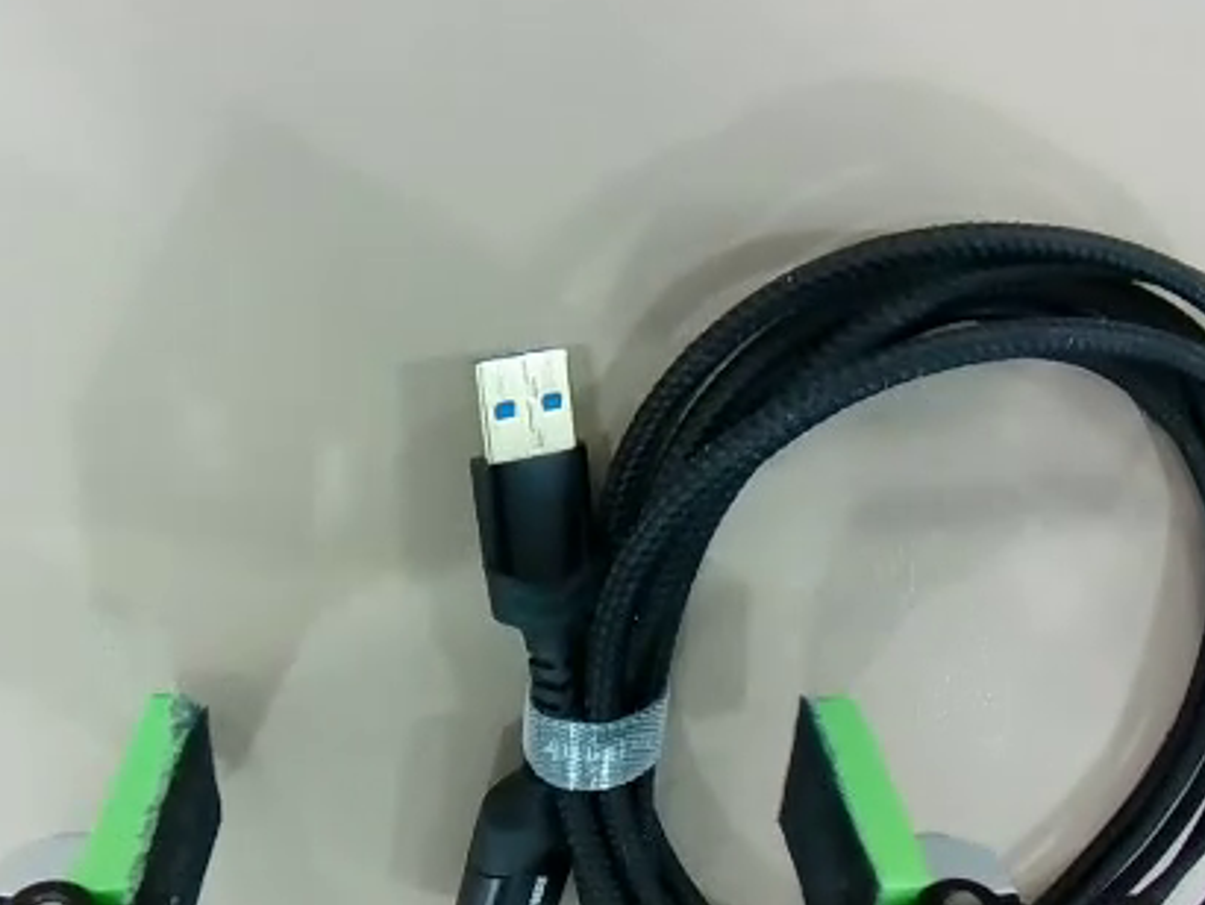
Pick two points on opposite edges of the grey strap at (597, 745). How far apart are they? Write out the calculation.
Real size ≈ 1.9 cm
Endpoints: (524, 750), (662, 741)
Size in the image = √((662 - 524)² + (750 - 741)²) = 138 px
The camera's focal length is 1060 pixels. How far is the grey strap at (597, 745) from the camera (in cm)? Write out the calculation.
Depth = focal length × real size / size in the image = 1060 × 1.9 / 138 = 14.6 cm
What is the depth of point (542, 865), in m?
0.151
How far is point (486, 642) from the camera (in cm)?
14.7
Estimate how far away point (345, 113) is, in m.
0.122
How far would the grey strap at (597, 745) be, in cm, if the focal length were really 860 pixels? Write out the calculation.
Depth = focal length × real size / size in the image = 860 × 1.9 / 138 = 11.8 cm
